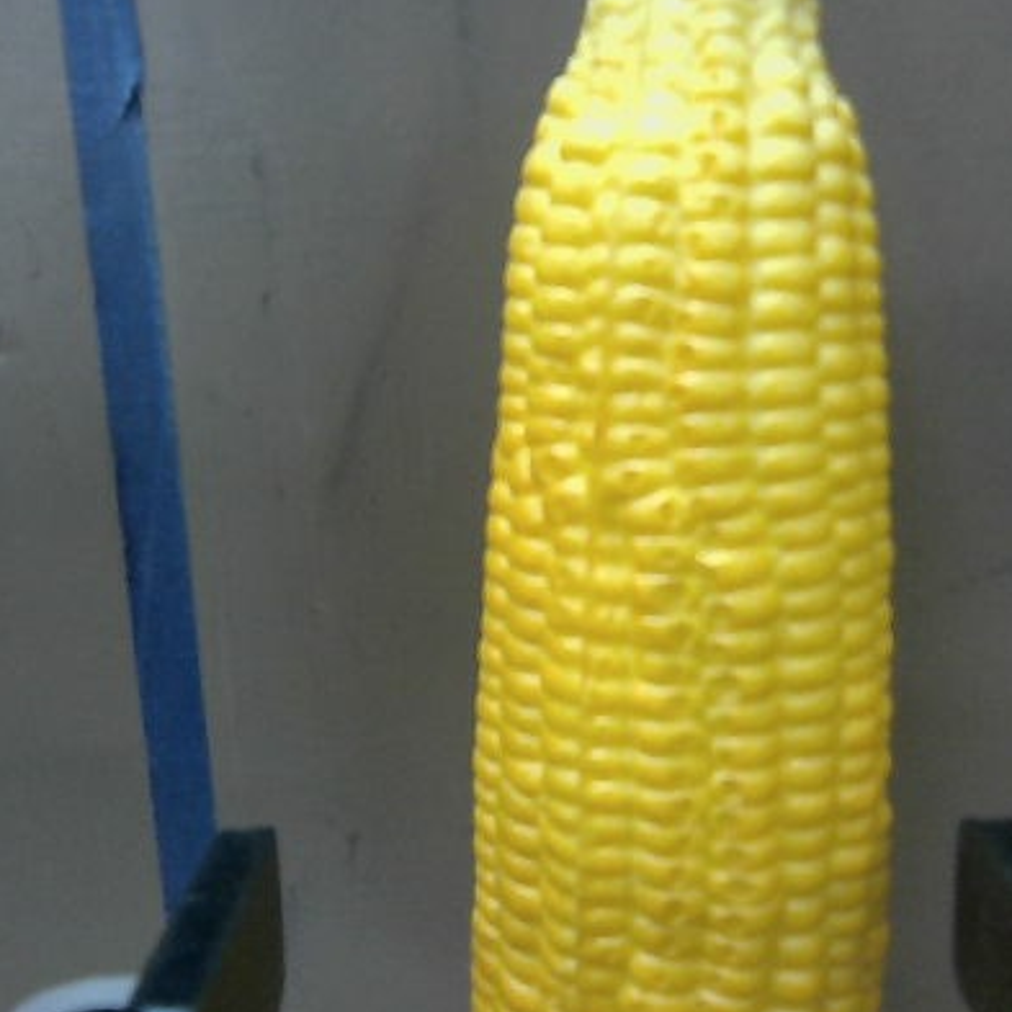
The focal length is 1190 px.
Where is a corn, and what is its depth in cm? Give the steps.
Pixel: (683, 696)
Edges: (499, 426), (883, 430)
Apparent span = sqrt((883 - 499)**2 + (430 - 426)**2) = 384 px
Real span ~ 4.2 cm
Depth = focal length * real span / apparent span = 1190 * 4.2 / 384 = 13.0 cm
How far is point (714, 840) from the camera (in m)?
0.125
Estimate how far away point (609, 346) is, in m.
0.122
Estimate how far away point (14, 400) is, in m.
0.171
